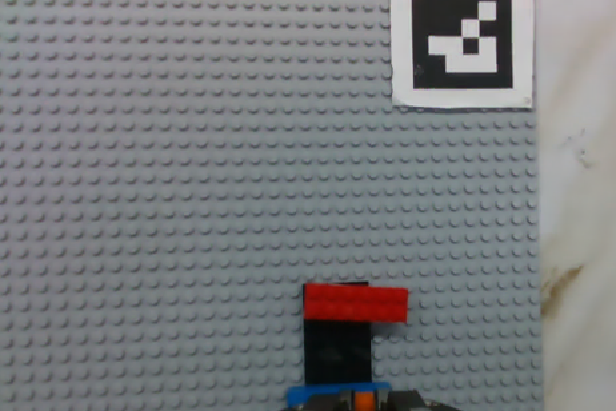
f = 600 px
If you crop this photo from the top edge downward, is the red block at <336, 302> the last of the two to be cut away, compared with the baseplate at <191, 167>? Yes.
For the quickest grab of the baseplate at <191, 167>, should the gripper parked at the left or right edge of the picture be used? Left.
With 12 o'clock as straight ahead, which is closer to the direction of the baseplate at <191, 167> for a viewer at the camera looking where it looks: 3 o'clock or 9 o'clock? 9 o'clock.
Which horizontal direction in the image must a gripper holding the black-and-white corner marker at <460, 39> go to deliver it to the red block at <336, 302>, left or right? Left.
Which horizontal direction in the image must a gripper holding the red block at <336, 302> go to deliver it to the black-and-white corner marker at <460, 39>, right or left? Right.
